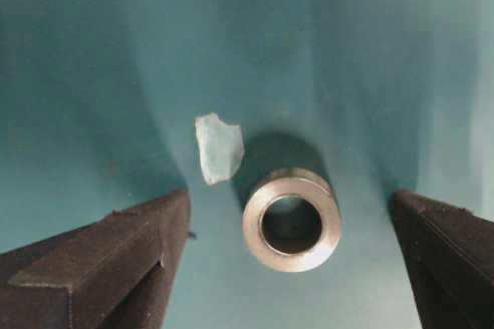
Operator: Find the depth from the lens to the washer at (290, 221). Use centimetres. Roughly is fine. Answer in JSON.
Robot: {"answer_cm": 17}
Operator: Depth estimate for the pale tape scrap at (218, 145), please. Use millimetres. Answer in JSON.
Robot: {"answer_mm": 168}
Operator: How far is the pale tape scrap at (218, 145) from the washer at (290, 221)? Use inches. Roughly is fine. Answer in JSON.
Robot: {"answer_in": 1}
